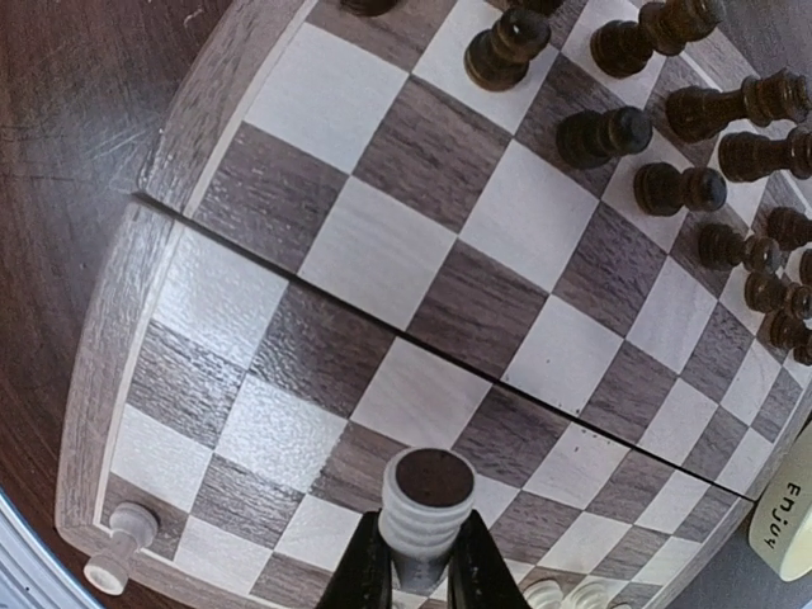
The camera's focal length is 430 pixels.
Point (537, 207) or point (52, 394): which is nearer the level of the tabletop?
Point (52, 394).
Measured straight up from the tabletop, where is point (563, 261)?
26 millimetres.
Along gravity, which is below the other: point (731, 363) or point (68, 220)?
Point (68, 220).
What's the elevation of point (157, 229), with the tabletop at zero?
26 millimetres.
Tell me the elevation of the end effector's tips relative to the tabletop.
54 millimetres.
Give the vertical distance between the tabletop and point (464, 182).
26 millimetres.
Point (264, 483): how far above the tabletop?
25 millimetres.
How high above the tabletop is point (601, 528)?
25 millimetres.
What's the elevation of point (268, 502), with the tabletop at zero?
25 millimetres.
